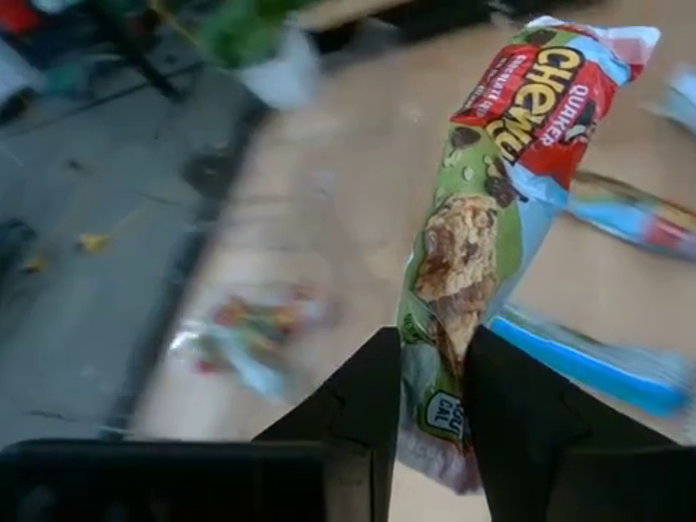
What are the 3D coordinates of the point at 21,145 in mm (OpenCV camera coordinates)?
(-2769, -977, 4093)

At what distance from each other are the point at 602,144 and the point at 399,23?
0.315 metres

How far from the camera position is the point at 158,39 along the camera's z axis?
3.225m

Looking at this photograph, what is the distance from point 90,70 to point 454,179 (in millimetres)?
5150

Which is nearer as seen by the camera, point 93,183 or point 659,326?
point 659,326

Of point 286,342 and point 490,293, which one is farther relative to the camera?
point 286,342

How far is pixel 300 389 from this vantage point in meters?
0.360

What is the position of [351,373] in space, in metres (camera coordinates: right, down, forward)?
(0.001, 0.019, 0.078)

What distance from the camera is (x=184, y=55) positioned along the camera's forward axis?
10.830 ft

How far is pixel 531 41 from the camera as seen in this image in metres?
0.121

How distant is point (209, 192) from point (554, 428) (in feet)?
1.781

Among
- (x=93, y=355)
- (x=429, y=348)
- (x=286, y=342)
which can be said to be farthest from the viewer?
(x=93, y=355)

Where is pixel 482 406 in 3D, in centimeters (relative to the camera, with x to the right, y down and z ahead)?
(2.2, 2.4, 7.6)

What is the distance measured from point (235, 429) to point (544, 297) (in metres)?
0.252

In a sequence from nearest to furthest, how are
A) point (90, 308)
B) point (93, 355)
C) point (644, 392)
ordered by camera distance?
point (644, 392) < point (93, 355) < point (90, 308)

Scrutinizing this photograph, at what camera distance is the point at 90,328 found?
2148mm

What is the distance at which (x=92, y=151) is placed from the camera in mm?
3325

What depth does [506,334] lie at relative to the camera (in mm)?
280

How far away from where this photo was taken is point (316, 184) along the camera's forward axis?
48.8cm

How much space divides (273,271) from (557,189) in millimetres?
356

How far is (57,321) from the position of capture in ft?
7.651

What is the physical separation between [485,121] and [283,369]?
281 mm
